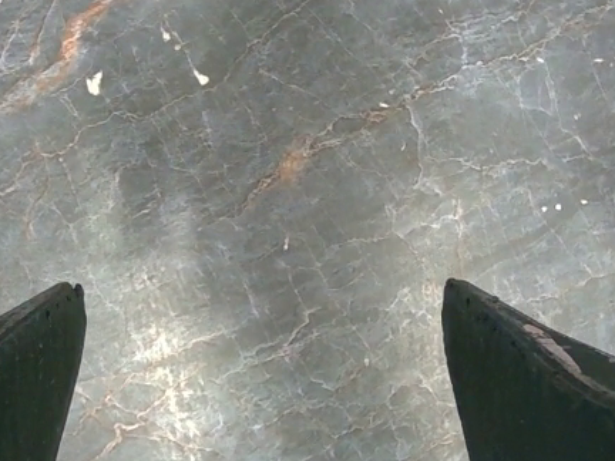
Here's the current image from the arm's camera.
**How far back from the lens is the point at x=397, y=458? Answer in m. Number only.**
0.317

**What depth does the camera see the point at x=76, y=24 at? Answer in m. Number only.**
0.263

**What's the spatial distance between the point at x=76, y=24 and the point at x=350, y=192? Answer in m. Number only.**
0.146

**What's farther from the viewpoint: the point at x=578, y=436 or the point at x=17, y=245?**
point at x=17, y=245

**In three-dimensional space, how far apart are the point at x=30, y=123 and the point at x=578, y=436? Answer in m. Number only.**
0.252

